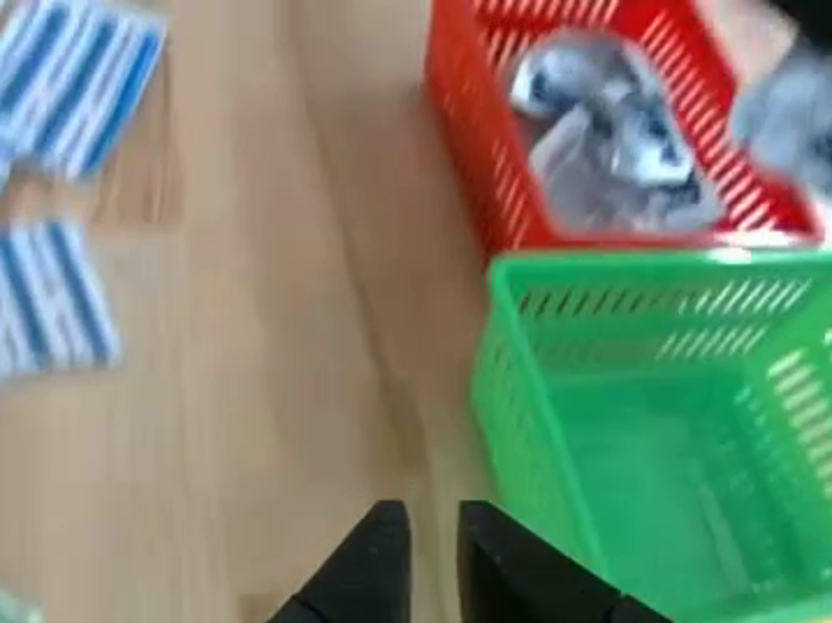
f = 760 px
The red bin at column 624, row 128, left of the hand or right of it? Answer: right
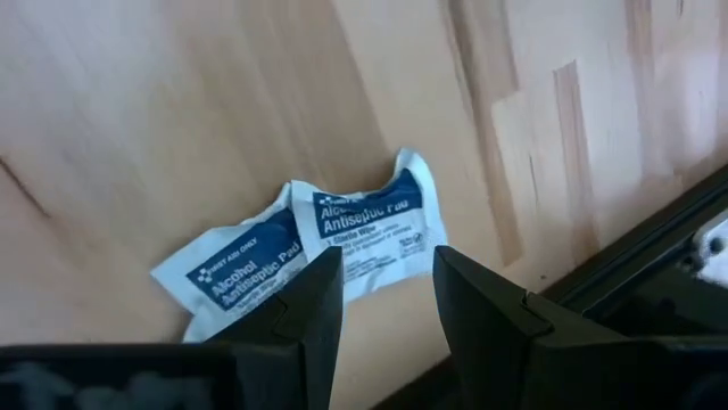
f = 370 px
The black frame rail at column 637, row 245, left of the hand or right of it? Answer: right
